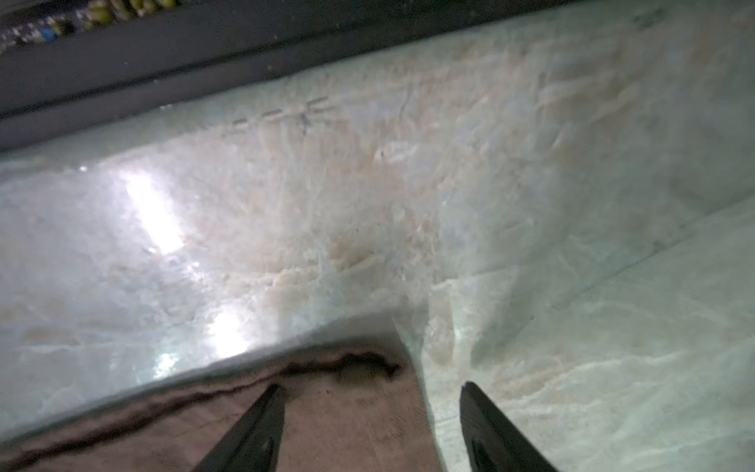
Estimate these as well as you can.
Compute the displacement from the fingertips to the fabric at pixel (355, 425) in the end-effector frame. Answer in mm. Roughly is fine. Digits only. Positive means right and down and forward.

[-6, +20, +3]

